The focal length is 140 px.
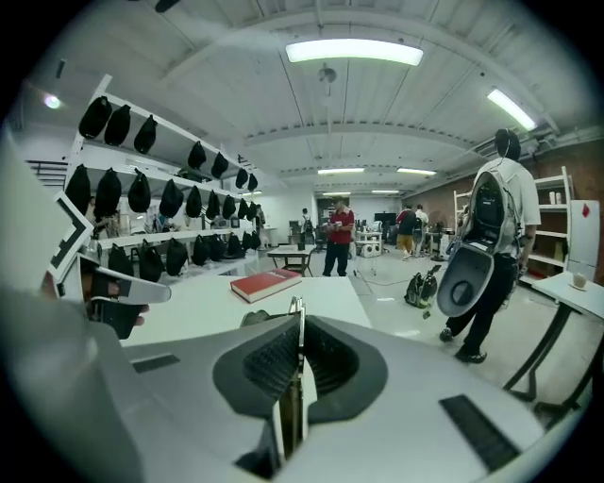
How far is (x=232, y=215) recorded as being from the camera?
181.2 centimetres

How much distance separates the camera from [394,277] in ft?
8.04

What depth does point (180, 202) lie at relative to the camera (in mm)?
805

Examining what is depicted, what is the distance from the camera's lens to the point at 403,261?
345.5 centimetres

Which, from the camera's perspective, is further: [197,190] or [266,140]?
[266,140]

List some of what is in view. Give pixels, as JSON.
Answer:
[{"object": "thin silver metal clip", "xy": [302, 330]}]

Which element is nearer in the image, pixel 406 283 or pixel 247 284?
pixel 247 284

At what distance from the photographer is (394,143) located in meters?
2.52

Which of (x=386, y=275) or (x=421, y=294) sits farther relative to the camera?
(x=386, y=275)

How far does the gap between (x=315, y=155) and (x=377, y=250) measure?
11.190 feet

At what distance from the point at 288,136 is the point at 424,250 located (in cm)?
496.4

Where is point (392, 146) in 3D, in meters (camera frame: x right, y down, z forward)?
(2.025, -2.330, 2.648)

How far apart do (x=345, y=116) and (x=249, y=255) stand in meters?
2.79

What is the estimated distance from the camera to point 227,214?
1409 mm

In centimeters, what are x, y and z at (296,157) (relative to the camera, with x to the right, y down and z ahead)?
(-23.9, -235.8, 342.3)

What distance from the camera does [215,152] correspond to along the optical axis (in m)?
1.17

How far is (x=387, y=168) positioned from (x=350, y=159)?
50.76 inches

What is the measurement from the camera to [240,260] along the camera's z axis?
1.74 m
